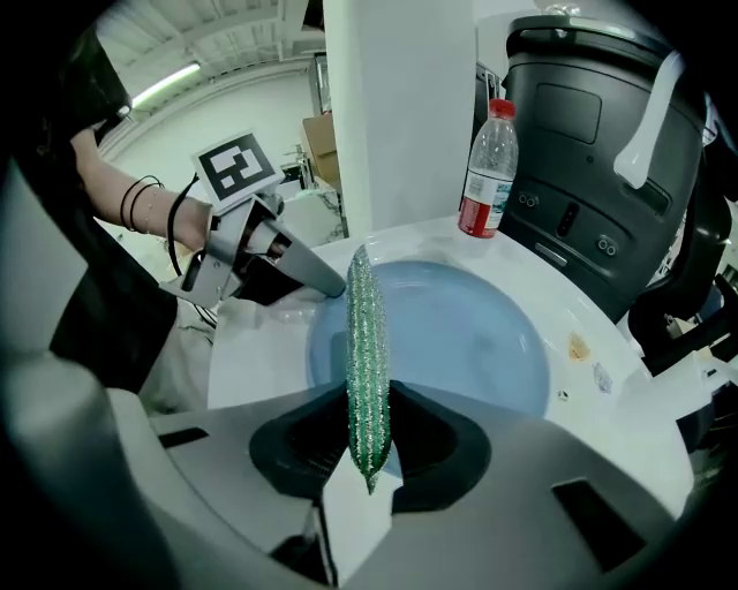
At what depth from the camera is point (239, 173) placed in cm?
10.2

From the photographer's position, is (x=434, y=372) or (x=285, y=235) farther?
(x=434, y=372)

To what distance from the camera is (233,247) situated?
11.2 centimetres

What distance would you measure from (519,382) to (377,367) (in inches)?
6.22

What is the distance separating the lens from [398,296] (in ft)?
0.776

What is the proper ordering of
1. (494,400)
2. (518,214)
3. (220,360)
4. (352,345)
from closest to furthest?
(352,345)
(494,400)
(220,360)
(518,214)

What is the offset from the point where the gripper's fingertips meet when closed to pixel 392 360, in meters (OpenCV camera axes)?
(0.031, 0.017, 0.075)

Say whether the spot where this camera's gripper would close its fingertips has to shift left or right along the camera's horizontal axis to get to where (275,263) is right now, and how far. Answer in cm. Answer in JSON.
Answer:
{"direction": "left", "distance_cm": 7.8}

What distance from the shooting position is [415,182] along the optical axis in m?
0.306

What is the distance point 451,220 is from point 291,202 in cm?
47.1

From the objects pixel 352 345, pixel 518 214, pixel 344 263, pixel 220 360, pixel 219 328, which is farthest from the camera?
pixel 518 214

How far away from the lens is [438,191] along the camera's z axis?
1.108 ft

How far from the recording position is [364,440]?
7.3 centimetres

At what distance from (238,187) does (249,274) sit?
98mm

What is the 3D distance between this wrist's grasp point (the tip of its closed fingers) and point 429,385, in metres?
0.094

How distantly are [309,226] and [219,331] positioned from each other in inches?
18.82

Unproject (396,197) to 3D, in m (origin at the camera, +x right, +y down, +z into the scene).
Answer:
(0.050, -0.194, 0.315)

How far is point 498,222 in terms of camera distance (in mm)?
217

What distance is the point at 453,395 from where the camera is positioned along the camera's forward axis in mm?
150

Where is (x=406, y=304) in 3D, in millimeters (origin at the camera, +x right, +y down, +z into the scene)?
(48, 12, 229)

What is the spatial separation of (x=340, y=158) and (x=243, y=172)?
0.367 metres

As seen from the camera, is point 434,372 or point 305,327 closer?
point 434,372

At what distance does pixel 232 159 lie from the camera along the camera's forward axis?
9.6 centimetres

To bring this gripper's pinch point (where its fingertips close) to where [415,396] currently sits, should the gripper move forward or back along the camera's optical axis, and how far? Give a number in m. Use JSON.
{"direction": "back", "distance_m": 0.029}

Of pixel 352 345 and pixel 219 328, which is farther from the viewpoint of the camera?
pixel 219 328

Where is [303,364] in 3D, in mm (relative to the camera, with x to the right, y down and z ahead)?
(-72, 74, 173)

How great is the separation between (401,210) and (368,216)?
7.2 cm
